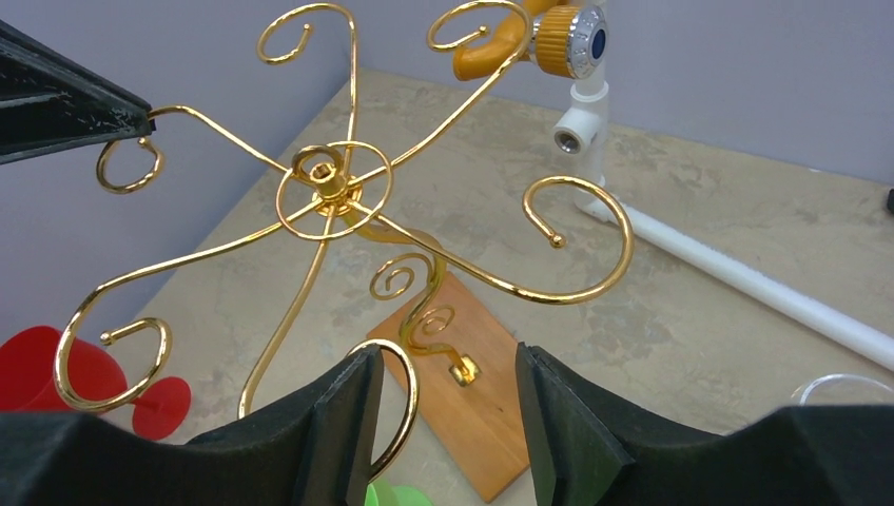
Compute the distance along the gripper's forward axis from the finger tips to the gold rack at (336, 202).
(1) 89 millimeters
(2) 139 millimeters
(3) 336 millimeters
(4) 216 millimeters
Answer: (1) 89 millimeters
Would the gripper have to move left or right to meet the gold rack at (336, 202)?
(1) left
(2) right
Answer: (1) left
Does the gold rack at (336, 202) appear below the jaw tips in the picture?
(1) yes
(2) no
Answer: (2) no
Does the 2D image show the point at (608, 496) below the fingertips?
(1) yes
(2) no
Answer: (1) yes
